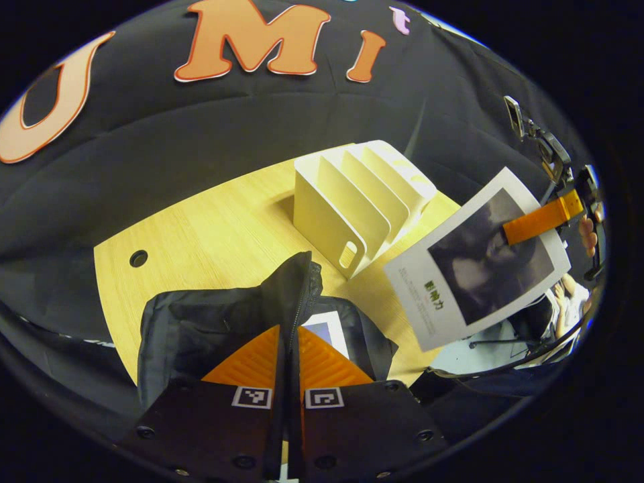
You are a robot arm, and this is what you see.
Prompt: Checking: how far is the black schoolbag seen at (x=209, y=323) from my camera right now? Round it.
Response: About 12 inches

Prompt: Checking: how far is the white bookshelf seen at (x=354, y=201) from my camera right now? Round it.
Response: About 18 inches

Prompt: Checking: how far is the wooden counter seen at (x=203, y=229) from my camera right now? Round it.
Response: About 19 inches

